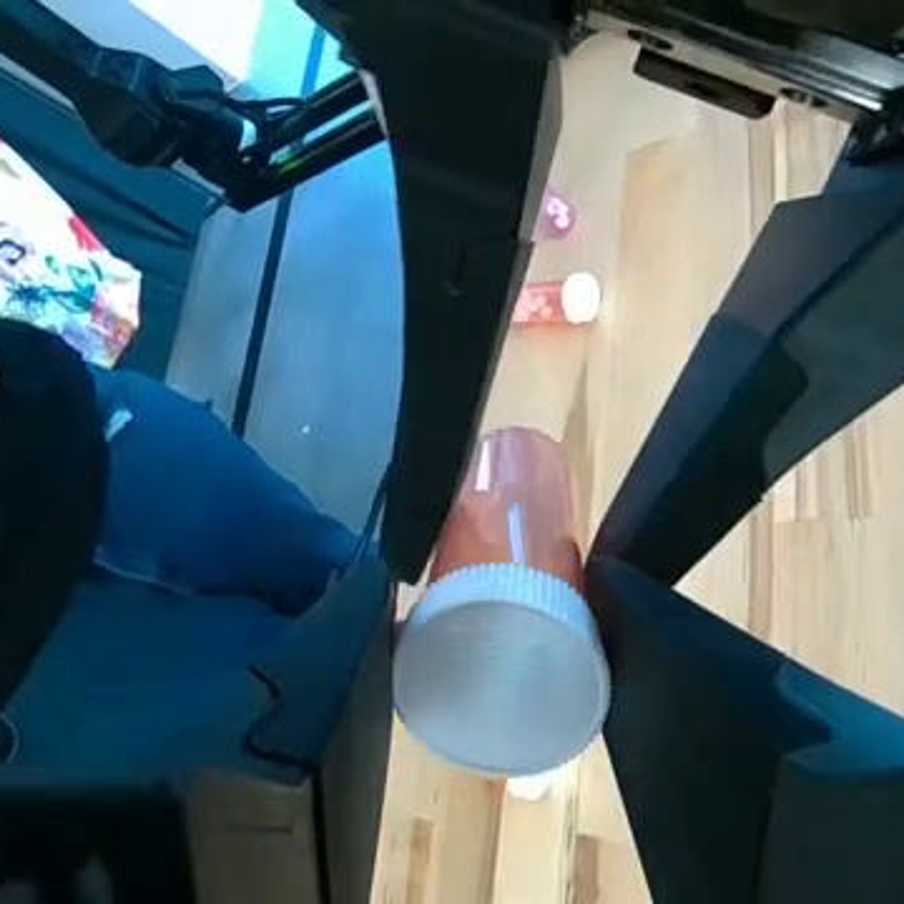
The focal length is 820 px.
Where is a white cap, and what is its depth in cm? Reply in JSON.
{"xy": [503, 686], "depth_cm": 9.3}
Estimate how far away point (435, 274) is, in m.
0.095
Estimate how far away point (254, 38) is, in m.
2.807
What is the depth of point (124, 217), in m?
2.394
